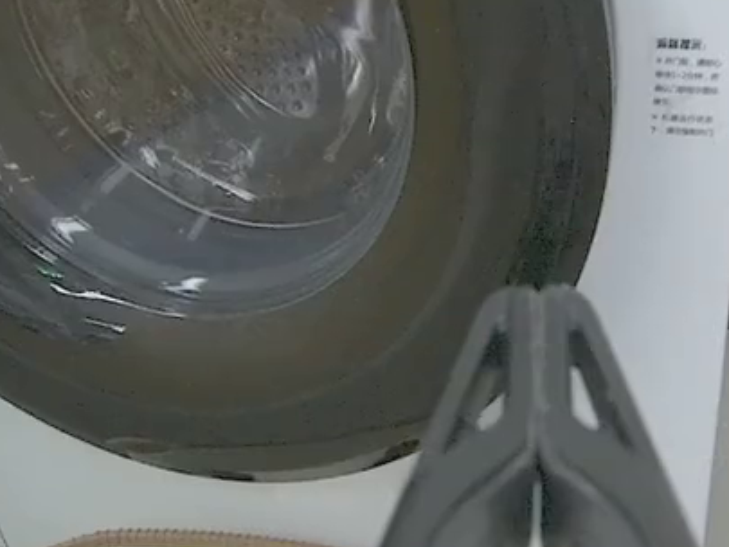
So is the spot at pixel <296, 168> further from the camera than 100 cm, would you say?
No.

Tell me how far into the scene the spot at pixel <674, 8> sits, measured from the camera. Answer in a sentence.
The distance from the camera to the spot at pixel <674, 8> is 36.7 cm.

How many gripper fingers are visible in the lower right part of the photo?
There are two gripper fingers visible.

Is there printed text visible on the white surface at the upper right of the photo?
Yes, there is.

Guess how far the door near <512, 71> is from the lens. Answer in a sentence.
The estimated depth of the door near <512, 71> from the camera is 36.9 cm.

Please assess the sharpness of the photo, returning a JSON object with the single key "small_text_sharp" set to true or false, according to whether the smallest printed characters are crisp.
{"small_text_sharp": false}

